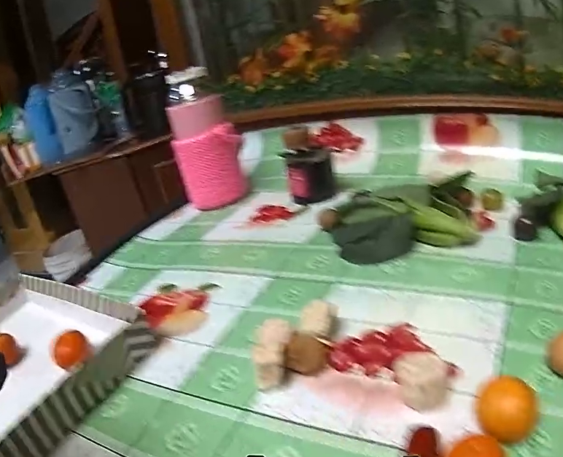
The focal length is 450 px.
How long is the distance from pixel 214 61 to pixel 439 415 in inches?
59.76

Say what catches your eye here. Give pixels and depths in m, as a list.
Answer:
- pink bottle (209, 160): 0.562 m
- dark jar (311, 176): 0.520 m
- small red fruit (424, 442): 0.187 m
- brown kiwi (305, 353): 0.263 m

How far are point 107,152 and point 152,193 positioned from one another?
0.768ft

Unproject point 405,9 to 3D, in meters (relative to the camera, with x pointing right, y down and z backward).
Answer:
(0.331, -0.666, -1.181)

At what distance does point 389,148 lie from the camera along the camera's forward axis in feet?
2.00

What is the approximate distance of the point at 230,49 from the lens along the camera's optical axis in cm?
147.9

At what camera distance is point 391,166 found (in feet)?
1.94

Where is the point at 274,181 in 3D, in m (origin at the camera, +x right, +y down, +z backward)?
(-0.010, -0.069, -0.648)

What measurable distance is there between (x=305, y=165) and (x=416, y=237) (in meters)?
0.17

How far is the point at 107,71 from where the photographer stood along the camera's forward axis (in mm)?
1705

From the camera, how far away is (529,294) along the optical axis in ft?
0.97

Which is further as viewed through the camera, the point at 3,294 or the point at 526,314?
the point at 3,294

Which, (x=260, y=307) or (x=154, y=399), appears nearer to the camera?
(x=154, y=399)

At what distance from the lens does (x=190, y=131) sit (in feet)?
1.82

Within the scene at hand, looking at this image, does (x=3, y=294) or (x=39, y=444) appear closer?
(x=39, y=444)

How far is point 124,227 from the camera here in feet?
5.49

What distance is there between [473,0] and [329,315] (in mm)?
1221

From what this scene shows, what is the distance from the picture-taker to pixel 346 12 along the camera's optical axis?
121.6cm
